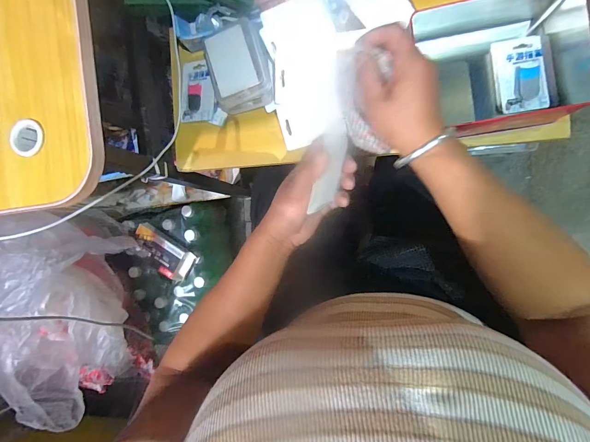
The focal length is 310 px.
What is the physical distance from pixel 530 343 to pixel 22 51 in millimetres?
495

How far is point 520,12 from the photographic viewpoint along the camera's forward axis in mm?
433

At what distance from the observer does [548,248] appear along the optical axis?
254mm

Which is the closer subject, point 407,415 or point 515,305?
point 407,415

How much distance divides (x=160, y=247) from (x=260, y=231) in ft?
1.885

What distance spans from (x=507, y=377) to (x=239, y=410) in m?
0.151

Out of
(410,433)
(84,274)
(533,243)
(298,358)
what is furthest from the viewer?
(84,274)

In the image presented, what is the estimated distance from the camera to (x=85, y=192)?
0.251 metres

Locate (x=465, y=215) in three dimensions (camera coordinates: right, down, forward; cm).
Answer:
(15.9, -0.5, 28.8)

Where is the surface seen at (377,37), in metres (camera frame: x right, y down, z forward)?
(0.079, -0.174, 0.295)

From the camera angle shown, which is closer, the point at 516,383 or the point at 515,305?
the point at 516,383

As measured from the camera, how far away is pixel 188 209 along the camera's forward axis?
84.0 centimetres

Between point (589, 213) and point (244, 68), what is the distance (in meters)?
1.022

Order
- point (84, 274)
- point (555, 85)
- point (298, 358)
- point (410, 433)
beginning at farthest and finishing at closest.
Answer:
point (84, 274), point (555, 85), point (298, 358), point (410, 433)

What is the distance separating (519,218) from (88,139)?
359 mm

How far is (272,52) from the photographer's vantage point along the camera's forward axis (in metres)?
0.467

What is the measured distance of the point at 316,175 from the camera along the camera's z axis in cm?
30.1

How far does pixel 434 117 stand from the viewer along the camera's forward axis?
29.1cm

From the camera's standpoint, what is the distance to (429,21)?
0.409 metres

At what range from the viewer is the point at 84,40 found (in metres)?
0.250

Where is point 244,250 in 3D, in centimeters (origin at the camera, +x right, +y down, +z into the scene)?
(-5.7, 3.3, 35.0)

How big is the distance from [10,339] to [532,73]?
0.904 m

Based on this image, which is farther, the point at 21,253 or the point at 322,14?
the point at 21,253
